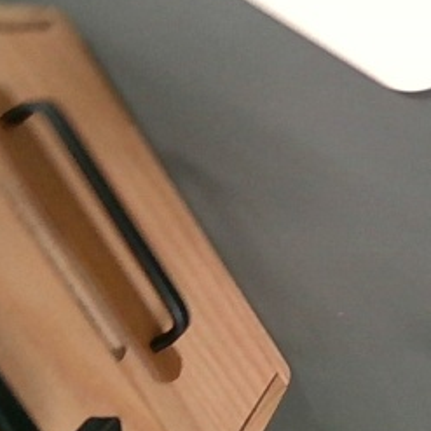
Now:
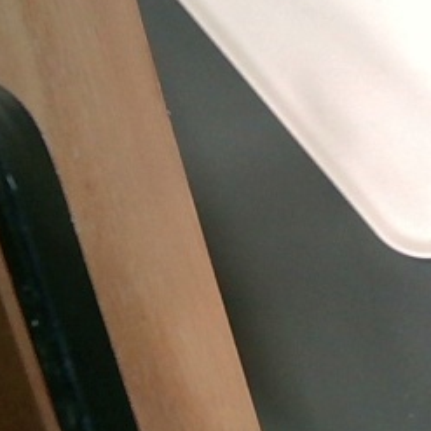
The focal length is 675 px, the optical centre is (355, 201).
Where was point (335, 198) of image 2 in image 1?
[343, 72]
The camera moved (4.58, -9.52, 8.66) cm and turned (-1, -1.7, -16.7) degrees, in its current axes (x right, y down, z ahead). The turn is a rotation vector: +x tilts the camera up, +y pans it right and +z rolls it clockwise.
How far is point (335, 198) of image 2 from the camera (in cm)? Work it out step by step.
Match in image 1: (343, 72)
Lens distortion: small
Corrected for the turn = (343, 72) rotated by (1, 1.7, 16.7) degrees = (402, 65)
Parallax in y = 65 - 198 = -133 px
Pixels from centre = 65 - 201 = -136 px
Depth = (focal length × move down - pixels from centre × move ahead) / parallax = (675 × (-9.52) - (-136) × 8.66) / (-133) = (-6426 - (-1177.76)) / (-133) = -5248.24 / (-133) = 39.5 cm
